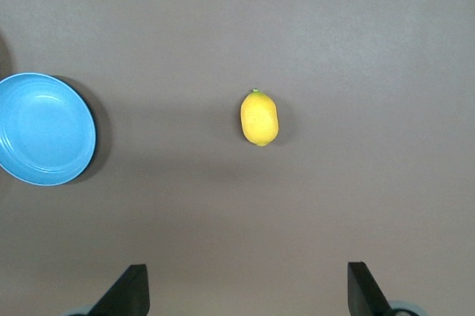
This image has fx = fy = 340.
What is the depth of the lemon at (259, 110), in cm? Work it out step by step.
Physical size ≈ 8.7 cm
Edge pixels: (259, 91), (259, 145)
Size in pixels = 145 - 91 = 54 px
Distance = focal length * physical size / size in pixels = 340 * 8.7 / 54 = 54.8 cm
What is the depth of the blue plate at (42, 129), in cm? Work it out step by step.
Physical size ≈ 19.5 cm
Edge pixels: (42, 74), (42, 185)
Size in pixels = 185 - 74 = 111 px
Distance = focal length * physical size / size in pixels = 340 * 19.5 / 111 = 59.7 cm
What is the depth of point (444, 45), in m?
0.552
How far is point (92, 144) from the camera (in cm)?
58.3
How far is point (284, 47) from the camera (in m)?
0.562
